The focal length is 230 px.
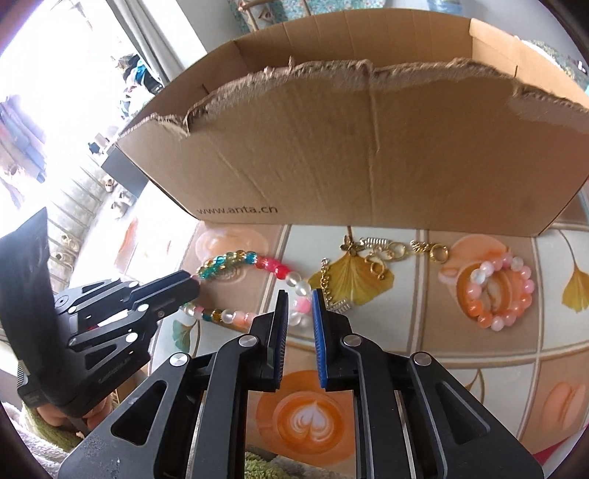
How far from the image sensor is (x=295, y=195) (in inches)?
5.55

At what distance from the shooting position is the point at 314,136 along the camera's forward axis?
0.305 ft

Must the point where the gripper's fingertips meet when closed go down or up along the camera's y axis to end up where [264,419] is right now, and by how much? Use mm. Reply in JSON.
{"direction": "down", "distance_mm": 80}

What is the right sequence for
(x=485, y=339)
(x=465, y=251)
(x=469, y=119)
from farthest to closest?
(x=465, y=251)
(x=485, y=339)
(x=469, y=119)

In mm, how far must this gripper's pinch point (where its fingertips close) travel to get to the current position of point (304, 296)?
22

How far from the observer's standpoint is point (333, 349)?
0.08 metres

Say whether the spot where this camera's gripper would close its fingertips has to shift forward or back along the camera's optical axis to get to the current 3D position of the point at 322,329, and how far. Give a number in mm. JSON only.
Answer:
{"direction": "back", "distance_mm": 41}

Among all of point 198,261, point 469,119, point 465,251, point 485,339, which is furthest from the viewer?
point 198,261

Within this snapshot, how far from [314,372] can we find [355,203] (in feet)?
0.35

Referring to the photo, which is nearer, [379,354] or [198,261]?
[379,354]

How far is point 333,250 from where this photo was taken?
0.16m

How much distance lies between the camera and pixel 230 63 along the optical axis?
181 millimetres

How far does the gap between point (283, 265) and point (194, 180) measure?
88 millimetres

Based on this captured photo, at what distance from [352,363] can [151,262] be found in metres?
0.23

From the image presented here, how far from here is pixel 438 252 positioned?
13.5 cm

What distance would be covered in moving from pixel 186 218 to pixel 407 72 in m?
0.24

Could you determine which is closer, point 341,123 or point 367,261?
point 341,123

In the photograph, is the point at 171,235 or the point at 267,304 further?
the point at 171,235

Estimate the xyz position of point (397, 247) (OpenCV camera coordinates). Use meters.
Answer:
(0.066, 0.002, 0.147)

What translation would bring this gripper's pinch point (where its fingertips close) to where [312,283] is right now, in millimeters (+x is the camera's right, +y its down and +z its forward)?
(8, -10, 25)

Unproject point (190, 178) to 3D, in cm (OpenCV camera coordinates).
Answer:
(-7.7, -4.6, 14.5)

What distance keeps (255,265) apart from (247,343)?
0.10 metres

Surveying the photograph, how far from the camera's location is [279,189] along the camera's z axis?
139 mm

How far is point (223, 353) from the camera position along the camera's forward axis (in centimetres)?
7.1

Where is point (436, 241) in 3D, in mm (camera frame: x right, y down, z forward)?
(95, -2, 140)

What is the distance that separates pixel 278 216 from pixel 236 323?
0.275 ft

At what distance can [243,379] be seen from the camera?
6.4cm
